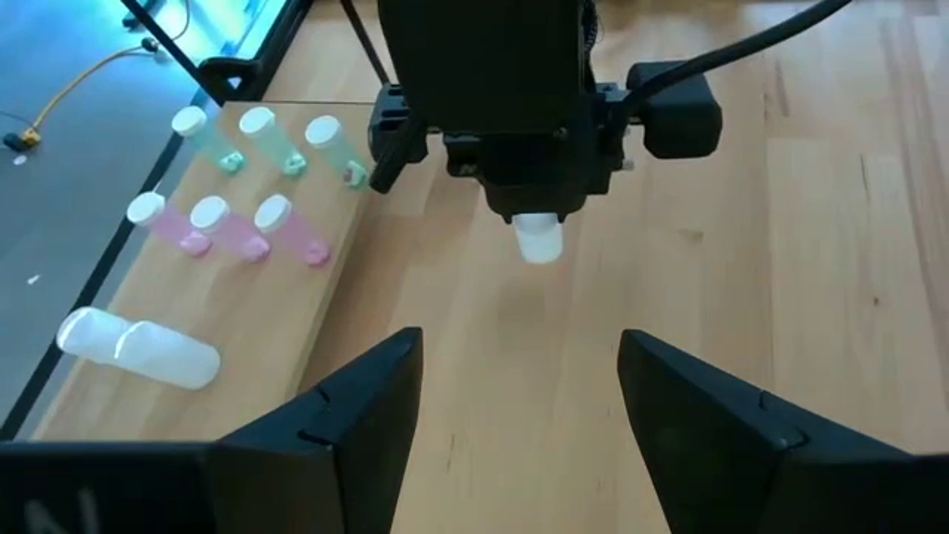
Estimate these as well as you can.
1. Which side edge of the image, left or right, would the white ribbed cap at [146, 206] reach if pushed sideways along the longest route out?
right
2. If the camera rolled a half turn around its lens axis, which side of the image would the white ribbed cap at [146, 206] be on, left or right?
right
